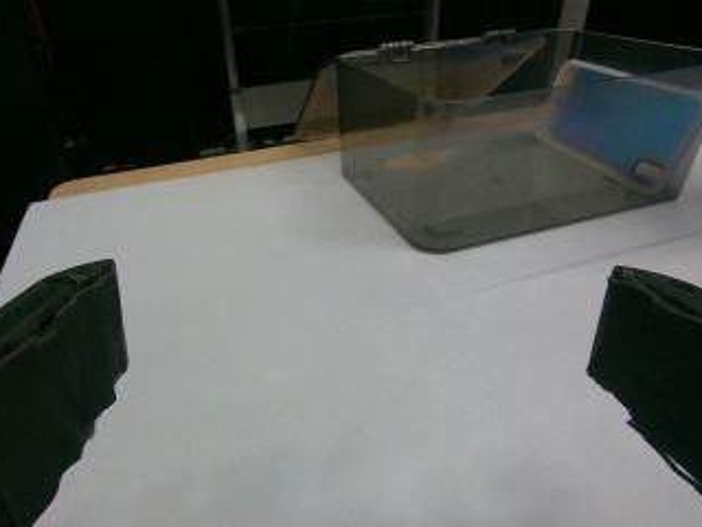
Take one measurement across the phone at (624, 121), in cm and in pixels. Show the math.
Actual size ≈ 6.3 cm
Edge pixels: (609, 176), (637, 76)
Size in the image = √((637 − 609)² + (176 − 76)²) = 104 px
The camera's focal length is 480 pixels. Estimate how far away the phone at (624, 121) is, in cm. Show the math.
Distance = focal length × actual size ÷ size in the image = 480 × 6.3 ÷ 104 = 29.1 cm
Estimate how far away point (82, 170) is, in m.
1.698
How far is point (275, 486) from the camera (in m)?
0.184
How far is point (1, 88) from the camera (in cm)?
124.9
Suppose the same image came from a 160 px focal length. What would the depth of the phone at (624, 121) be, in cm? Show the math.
Distance = focal length × actual size ÷ size in the image = 160 × 6.3 ÷ 104 = 9.7 cm
